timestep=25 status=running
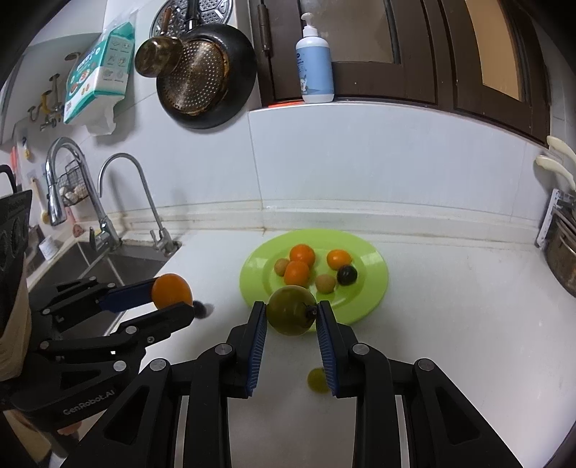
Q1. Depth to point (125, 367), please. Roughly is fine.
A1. About 3 inches.

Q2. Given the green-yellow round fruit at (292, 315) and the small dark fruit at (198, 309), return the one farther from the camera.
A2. The small dark fruit.

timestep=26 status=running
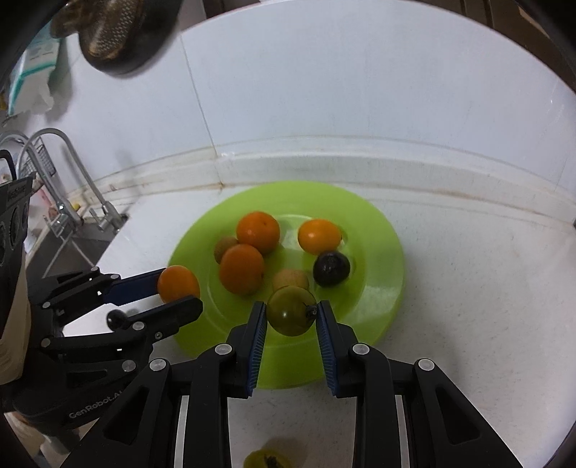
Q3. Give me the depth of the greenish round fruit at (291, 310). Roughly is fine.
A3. About 4 inches.

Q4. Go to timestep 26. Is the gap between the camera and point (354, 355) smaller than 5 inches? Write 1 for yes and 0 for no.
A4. 1

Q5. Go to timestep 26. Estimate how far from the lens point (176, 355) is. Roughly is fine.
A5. About 6 inches.

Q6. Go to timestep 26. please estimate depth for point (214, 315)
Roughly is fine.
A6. About 7 inches.

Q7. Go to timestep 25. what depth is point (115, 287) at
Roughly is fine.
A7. About 5 inches.

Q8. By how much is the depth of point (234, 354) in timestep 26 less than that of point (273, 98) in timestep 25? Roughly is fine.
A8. 12 inches.

